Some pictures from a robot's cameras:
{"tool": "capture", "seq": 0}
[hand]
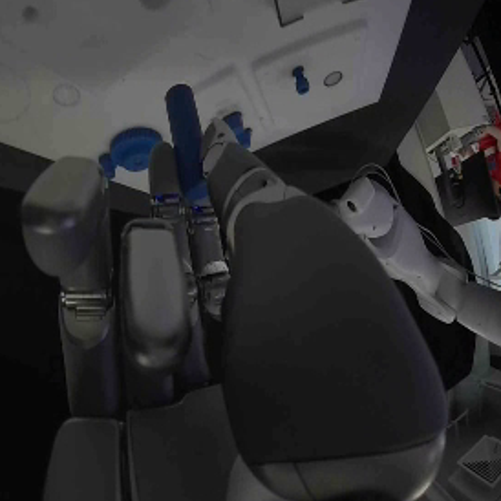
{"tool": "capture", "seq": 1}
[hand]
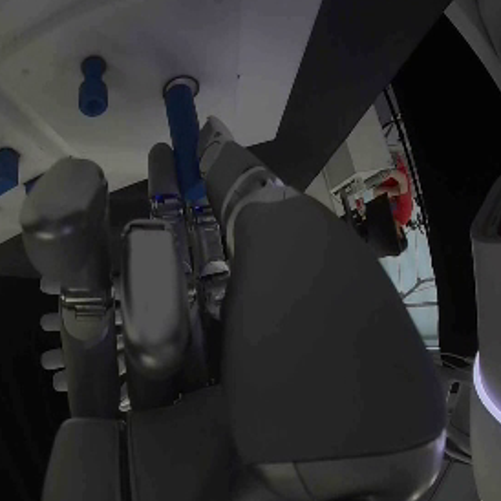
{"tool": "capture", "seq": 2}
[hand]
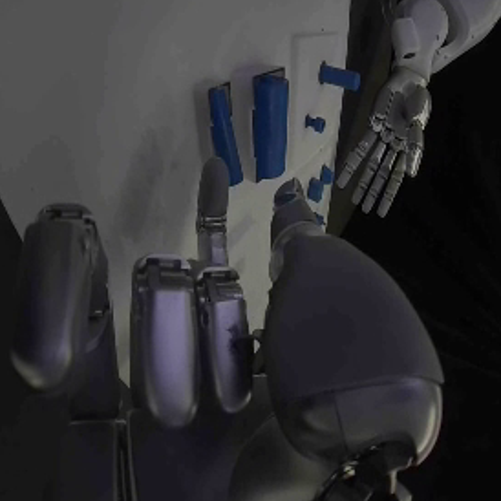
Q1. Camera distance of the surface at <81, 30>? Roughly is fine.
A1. 0.08 m.

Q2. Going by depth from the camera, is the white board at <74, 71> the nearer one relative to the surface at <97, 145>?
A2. Yes.

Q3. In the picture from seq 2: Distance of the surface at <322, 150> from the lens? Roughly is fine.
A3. 0.36 m.

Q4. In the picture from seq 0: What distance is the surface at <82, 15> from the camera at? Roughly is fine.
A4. 0.09 m.

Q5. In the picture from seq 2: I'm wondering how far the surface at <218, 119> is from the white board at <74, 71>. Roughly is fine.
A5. 0.09 m.

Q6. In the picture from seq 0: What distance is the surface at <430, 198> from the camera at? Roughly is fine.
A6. 1.30 m.

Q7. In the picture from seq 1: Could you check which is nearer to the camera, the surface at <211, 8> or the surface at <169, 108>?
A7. The surface at <211, 8>.

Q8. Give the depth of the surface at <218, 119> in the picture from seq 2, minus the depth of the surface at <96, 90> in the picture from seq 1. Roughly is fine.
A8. 0.07 m.

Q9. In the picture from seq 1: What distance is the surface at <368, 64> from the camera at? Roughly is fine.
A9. 0.17 m.

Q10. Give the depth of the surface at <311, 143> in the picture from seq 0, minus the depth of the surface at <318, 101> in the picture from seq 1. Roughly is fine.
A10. 0.19 m.

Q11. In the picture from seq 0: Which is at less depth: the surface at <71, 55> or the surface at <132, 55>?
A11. The surface at <71, 55>.

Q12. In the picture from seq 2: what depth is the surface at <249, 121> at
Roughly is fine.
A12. 0.21 m.

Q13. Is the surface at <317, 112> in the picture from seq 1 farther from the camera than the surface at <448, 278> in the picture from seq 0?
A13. No.

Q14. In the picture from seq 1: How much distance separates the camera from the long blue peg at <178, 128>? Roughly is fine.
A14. 0.12 m.

